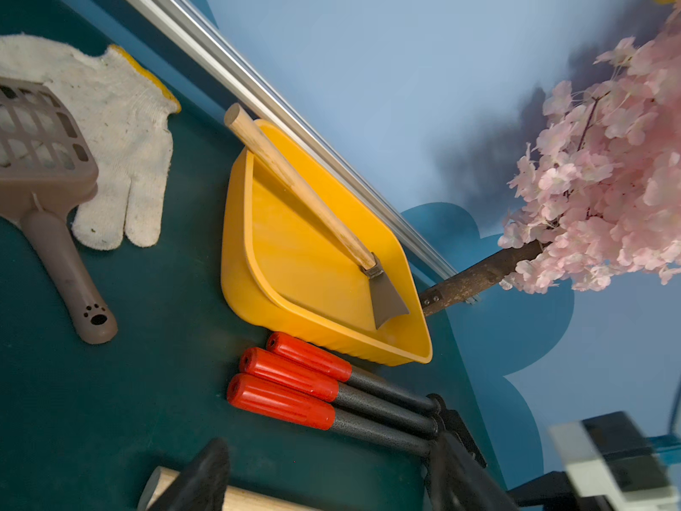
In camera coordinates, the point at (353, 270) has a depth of 19.3 inches.
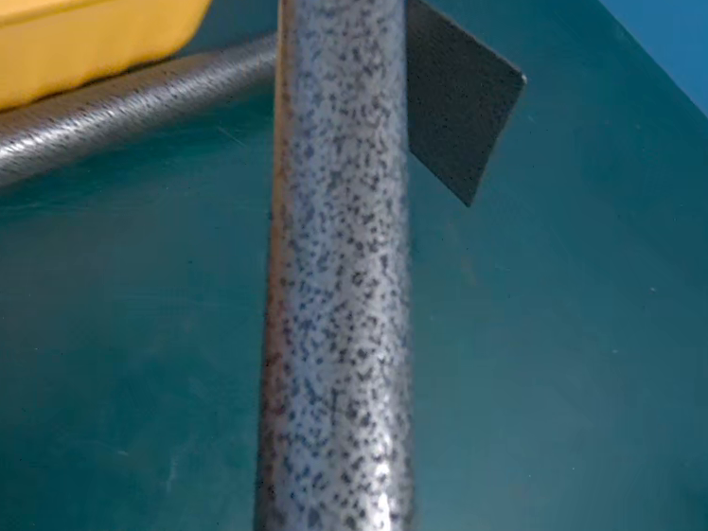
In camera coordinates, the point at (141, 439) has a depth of 8.4 inches.
